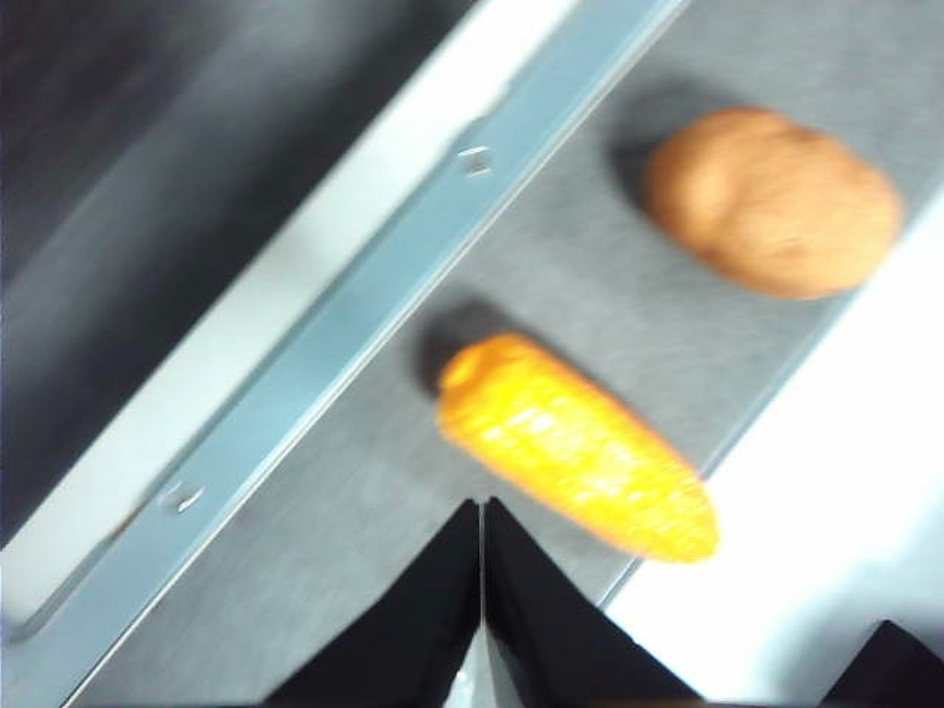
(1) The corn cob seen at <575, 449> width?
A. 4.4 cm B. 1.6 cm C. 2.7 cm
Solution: A
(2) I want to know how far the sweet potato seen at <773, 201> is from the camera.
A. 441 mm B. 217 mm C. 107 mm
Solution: B
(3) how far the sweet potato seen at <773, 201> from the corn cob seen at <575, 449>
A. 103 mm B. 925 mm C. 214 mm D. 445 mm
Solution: A
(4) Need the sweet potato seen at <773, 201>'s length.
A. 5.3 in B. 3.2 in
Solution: B
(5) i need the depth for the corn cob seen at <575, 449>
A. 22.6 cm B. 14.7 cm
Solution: A
